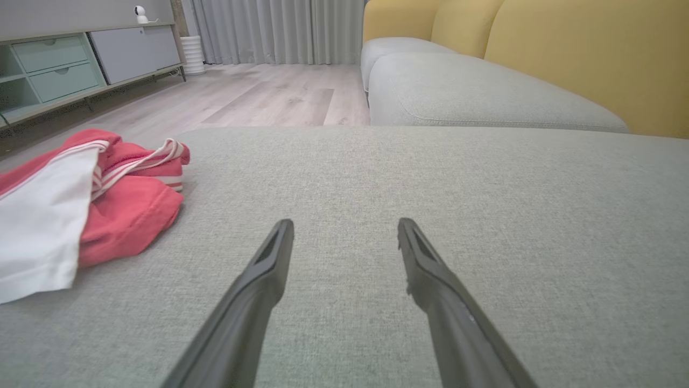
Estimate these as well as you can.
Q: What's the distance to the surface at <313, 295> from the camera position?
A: 0.164 metres
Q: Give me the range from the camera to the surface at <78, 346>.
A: 0.142 metres
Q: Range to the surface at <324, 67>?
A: 3.147 metres
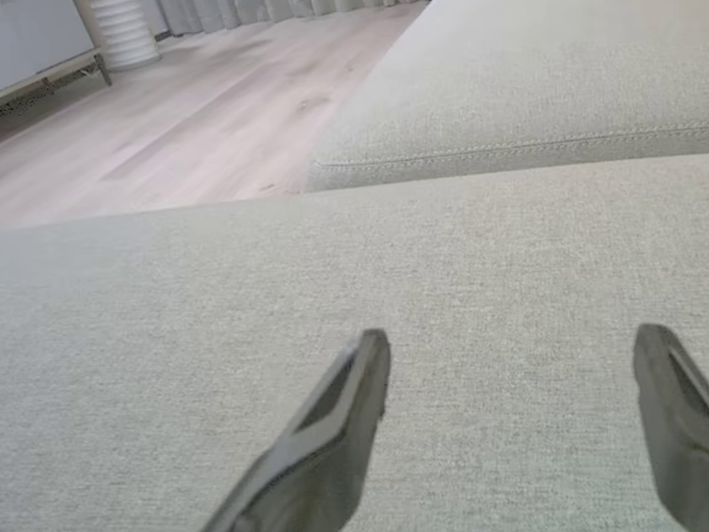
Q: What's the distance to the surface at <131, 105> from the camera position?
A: 2.649 metres
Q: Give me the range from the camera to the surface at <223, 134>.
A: 2.017 metres
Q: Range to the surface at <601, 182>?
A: 0.345 metres
